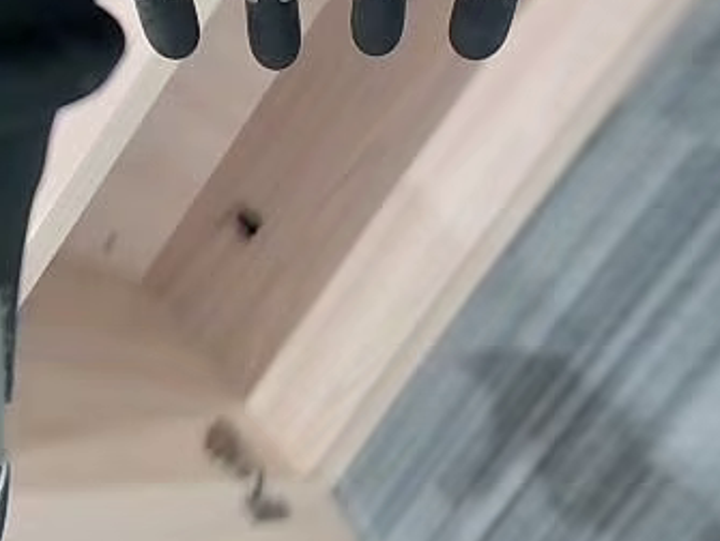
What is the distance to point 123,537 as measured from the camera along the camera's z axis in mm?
414

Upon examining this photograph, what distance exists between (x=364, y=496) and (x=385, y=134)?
355 millimetres

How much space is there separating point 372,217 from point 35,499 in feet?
1.290

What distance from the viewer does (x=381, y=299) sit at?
2.146ft

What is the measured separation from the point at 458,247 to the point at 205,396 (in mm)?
262

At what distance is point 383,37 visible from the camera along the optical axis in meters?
0.192

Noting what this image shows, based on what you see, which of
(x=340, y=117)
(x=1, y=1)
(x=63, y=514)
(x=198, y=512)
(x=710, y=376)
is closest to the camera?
(x=1, y=1)

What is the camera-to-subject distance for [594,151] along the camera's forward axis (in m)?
0.658

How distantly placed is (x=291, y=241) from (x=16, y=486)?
0.375 metres

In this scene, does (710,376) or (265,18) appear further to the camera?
(710,376)

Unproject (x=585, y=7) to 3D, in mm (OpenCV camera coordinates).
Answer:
(196, -234, 622)

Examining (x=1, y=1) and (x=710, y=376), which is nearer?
(x=1, y=1)

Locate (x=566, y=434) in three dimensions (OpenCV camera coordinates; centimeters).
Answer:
(17.0, 13.6, 63.1)

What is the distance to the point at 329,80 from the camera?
69.3 cm

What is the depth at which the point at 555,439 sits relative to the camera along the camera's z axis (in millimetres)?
634

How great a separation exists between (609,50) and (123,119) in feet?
1.475

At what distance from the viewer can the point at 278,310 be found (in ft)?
2.257

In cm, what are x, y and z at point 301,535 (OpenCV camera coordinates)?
(-5.0, 21.3, 57.4)

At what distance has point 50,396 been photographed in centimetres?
44.7

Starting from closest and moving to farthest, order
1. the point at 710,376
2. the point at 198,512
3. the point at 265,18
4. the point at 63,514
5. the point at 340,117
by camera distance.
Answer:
1. the point at 265,18
2. the point at 63,514
3. the point at 198,512
4. the point at 710,376
5. the point at 340,117

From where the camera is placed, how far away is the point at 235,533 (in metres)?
0.504

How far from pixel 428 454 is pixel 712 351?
0.251 metres

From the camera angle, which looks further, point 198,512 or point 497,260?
point 497,260
